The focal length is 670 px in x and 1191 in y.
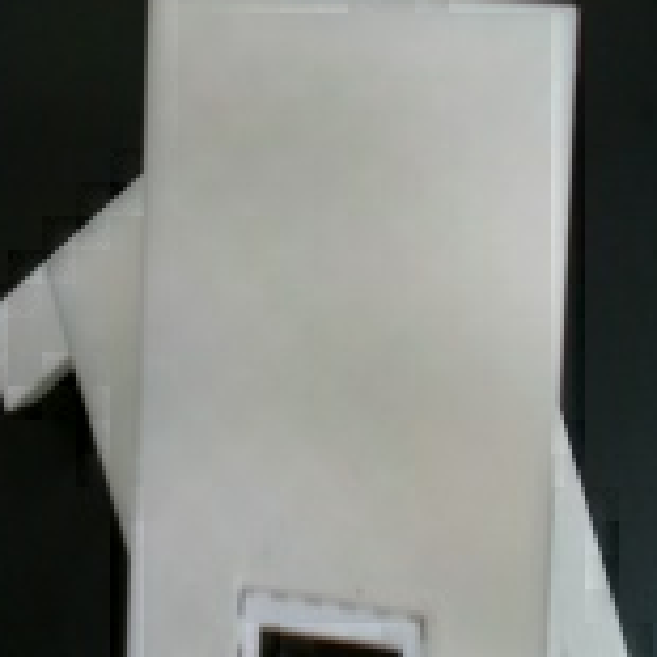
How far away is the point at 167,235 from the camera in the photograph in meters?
0.091

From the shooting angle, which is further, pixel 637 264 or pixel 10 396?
pixel 637 264

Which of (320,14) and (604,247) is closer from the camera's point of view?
(320,14)

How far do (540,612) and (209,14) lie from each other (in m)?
0.064

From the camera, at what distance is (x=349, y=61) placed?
3.58 inches

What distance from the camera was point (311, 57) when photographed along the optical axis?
0.091 metres

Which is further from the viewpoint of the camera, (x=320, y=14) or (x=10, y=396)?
(x=10, y=396)

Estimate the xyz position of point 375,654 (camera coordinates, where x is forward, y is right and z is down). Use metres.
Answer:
(0.092, 0.006, 0.025)

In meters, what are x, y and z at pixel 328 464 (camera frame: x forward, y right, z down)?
(0.092, 0.000, 0.010)

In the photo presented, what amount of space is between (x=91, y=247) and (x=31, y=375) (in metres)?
0.120

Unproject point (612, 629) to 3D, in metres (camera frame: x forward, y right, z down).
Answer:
(0.243, 0.100, 0.060)

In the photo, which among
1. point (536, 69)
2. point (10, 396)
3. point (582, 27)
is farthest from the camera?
point (582, 27)

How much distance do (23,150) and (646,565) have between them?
259 mm

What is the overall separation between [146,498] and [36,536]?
19.0 cm

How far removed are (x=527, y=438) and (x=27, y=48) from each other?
22.8 cm

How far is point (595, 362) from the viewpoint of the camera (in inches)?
10.56

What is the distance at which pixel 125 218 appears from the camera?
0.123 meters

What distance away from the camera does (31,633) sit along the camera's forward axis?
0.842 ft

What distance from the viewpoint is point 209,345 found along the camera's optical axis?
92mm

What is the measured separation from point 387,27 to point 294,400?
1.22 inches

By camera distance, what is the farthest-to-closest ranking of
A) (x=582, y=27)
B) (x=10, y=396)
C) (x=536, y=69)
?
(x=582, y=27), (x=10, y=396), (x=536, y=69)

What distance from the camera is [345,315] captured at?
92 mm

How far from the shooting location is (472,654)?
0.302 ft
